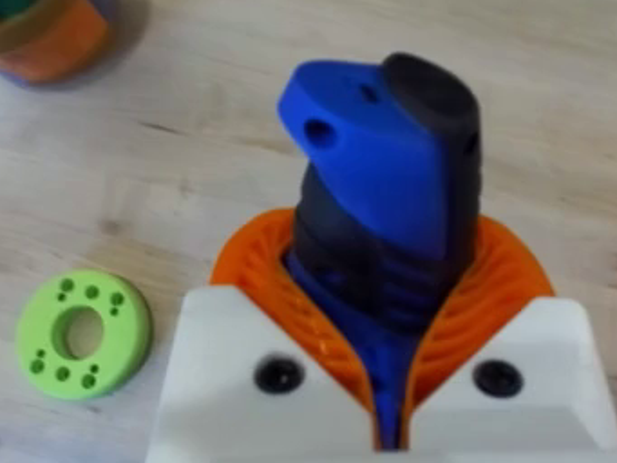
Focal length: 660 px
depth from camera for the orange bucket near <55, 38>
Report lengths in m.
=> ~0.495 m
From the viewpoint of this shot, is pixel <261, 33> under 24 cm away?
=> No
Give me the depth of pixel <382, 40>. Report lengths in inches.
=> ~21.0 in
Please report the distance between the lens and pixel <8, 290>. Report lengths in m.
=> ~0.523 m
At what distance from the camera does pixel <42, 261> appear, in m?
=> ~0.526 m
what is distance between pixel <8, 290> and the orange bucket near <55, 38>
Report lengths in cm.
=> ~19.1 cm
